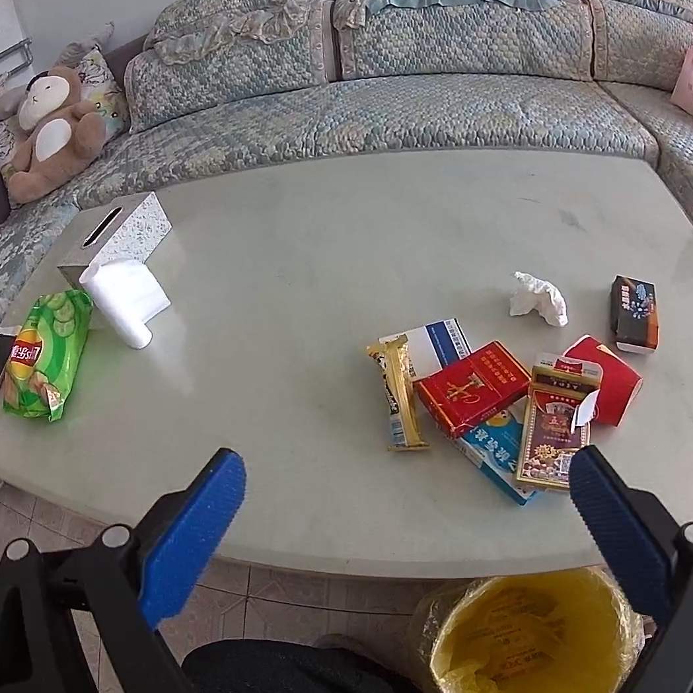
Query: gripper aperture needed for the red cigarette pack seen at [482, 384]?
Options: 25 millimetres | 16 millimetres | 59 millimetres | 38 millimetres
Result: 59 millimetres
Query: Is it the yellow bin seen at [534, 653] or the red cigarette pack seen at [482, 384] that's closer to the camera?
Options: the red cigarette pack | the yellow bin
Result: the red cigarette pack
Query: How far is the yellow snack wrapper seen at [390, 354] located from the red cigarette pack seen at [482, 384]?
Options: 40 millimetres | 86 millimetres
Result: 86 millimetres
